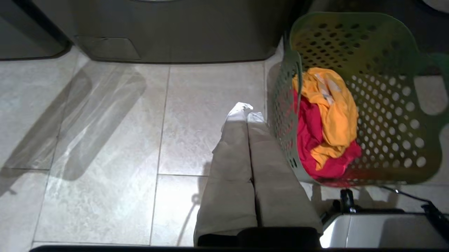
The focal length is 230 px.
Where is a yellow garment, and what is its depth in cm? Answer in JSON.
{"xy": [324, 90], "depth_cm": 63.2}
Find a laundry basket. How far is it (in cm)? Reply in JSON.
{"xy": [359, 44], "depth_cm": 59.4}
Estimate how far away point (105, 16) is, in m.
0.585
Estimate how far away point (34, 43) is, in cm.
72.5
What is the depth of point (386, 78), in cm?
55.9
